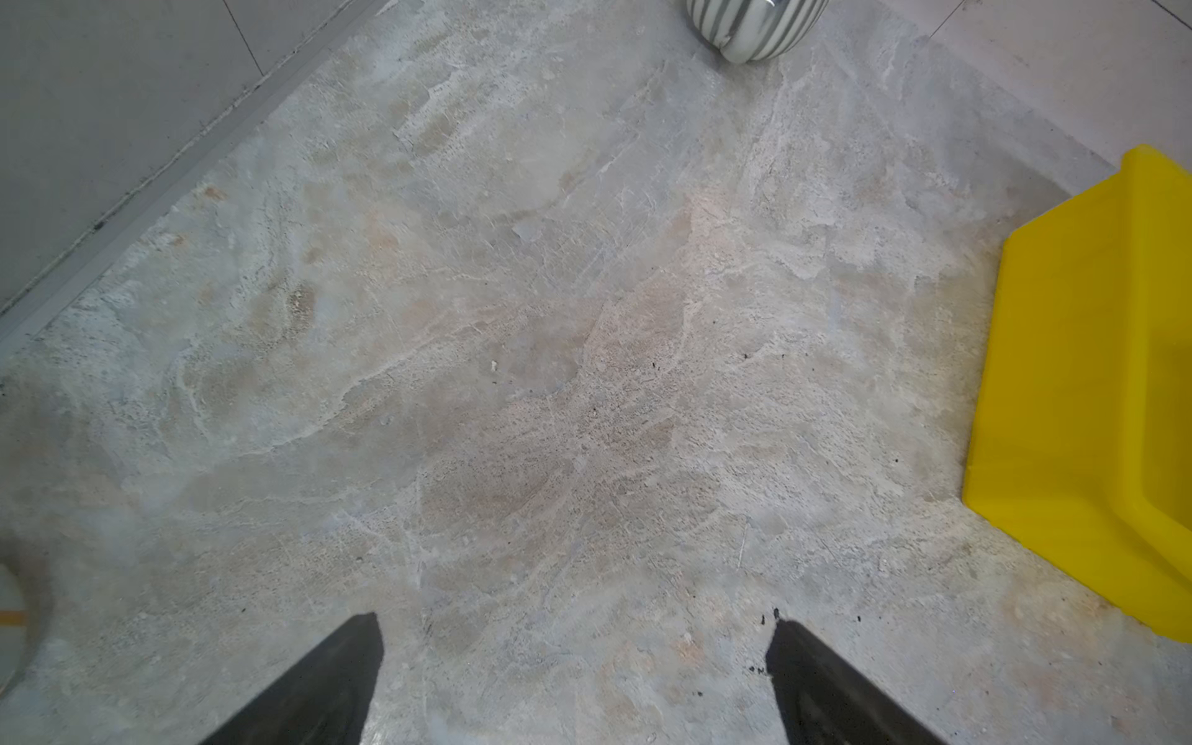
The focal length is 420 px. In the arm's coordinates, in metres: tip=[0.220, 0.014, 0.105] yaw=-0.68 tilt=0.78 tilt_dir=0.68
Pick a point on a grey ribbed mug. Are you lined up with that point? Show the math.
Grey ribbed mug: at (751, 29)
Where the gripper would land if lowered vertically: (530, 574)
Error right in the picture: about 0.125 m
Error up in the picture: about 0.298 m
Picture right, in the arm's axes = (cos(yaw), sin(yaw)) = (cos(-0.68), sin(-0.68)) = (0.778, -0.629)
Picture up, in the arm's axes = (-sin(yaw), cos(yaw)) = (0.629, 0.778)
Move = error right * picture right + error up * picture up = 0.125 * (0.778, -0.629) + 0.298 * (0.629, 0.778) = (0.285, 0.153) m
Target = tip + move = (0.220, 0.014) + (0.285, 0.153) = (0.505, 0.167) m
Distance to move = sqrt(0.285^2 + 0.153^2) = 0.323 m
Lined up (within 0.02 m)? 0.323 >= 0.02, so no
